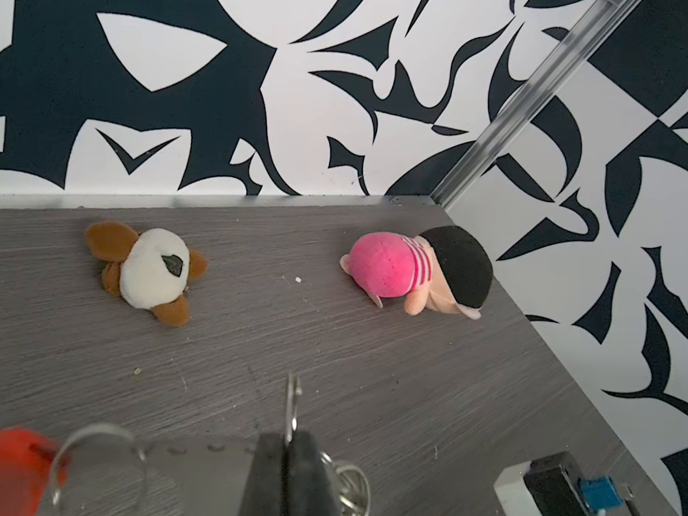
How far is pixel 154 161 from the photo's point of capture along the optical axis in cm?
45.0

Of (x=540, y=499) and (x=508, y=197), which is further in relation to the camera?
(x=508, y=197)

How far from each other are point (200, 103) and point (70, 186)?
157mm

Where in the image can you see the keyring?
[294, 408]

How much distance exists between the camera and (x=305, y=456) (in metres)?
0.086

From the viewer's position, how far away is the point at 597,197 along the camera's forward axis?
28.48 inches

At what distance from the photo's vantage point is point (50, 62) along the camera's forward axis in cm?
31.7

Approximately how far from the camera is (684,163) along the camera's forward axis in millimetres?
649

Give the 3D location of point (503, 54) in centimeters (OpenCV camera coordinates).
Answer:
(22.9, -28.3, 65.7)

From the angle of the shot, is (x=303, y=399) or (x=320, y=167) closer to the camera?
(x=303, y=399)

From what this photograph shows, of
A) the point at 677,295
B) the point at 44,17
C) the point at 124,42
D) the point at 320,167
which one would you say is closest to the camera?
the point at 44,17

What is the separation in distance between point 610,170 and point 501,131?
169mm

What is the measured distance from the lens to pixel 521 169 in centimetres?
79.3

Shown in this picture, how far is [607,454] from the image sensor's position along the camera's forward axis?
2.079 ft

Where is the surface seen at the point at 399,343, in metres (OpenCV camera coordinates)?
(0.060, 0.090, 0.541)

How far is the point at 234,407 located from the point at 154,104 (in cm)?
27.7

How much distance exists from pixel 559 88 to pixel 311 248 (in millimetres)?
494

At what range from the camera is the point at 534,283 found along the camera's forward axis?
2.621 feet
